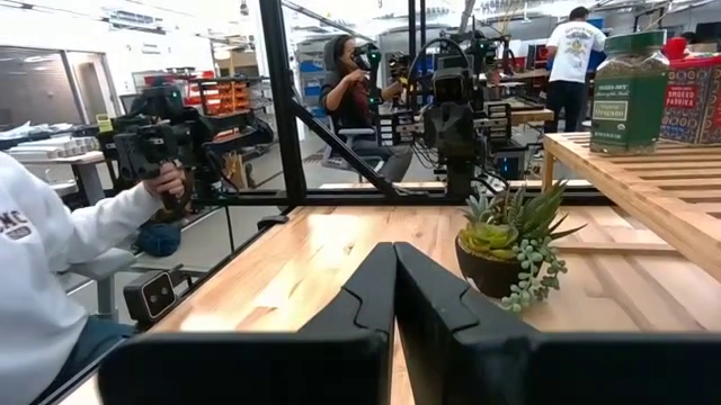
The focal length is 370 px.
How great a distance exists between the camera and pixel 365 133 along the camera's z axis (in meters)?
3.151

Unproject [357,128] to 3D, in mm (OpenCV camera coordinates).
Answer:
(-10, -618, 3161)

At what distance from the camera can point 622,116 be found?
32.6 cm

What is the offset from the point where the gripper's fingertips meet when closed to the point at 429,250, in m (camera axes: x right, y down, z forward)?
(0.096, 0.056, 0.439)

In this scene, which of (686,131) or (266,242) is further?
(266,242)

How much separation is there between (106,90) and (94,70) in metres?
0.225

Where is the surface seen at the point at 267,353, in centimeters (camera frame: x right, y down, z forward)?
(-0.9, 1.5, 3.5)

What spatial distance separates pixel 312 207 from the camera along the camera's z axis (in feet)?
2.598

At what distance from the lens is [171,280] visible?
45.6 centimetres

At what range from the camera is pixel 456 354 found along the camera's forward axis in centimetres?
6.1

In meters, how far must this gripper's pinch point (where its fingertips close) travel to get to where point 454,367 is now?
0.048

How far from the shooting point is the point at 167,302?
0.441m

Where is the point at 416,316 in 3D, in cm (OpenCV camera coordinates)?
(1.3, 2.6, 8.3)

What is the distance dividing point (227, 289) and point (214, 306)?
0.040m

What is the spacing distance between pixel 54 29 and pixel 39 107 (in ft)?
2.734

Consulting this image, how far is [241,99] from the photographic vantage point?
158.54 inches

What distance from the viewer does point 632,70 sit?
0.314 meters

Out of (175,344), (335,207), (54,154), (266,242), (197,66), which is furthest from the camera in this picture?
(197,66)

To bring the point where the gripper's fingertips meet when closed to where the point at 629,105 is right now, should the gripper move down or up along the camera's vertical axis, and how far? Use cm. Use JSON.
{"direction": "up", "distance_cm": 10.3}

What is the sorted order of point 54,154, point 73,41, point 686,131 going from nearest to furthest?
point 686,131 < point 54,154 < point 73,41

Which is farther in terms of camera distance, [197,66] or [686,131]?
[197,66]

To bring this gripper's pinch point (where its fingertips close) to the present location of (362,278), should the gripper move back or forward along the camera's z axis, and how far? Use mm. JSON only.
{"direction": "back", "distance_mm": 29}

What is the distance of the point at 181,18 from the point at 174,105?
176.30 inches

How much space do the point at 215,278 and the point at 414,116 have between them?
399 millimetres

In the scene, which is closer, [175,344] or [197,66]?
[175,344]

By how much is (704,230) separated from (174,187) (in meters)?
0.809

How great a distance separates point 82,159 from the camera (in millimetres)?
2564
